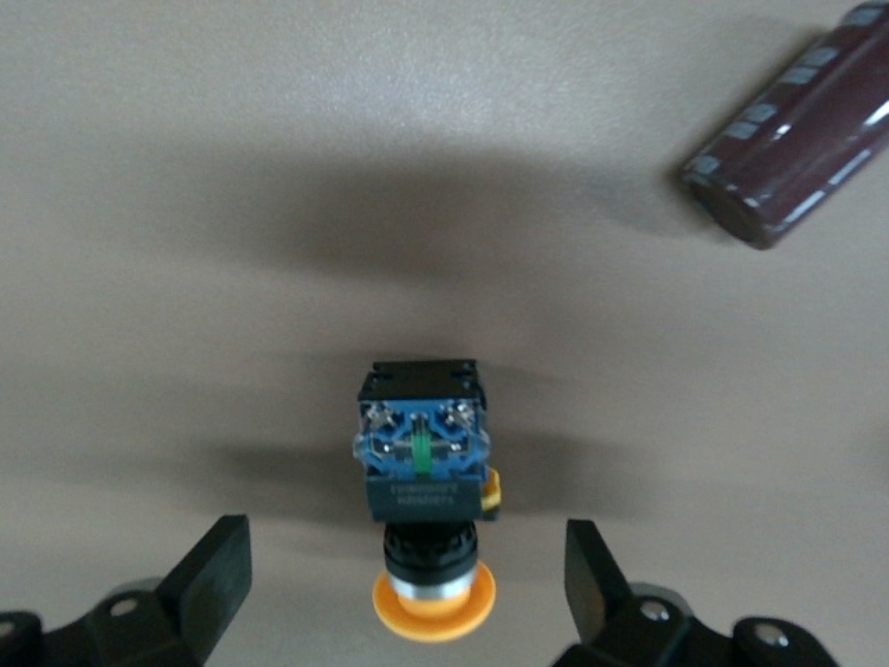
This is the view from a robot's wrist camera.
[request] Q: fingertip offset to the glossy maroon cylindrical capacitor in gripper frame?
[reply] Approximately 8.9 cm right, 10.7 cm up and 3.1 cm back.
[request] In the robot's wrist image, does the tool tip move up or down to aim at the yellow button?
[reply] It has to go up to point at the yellow button.
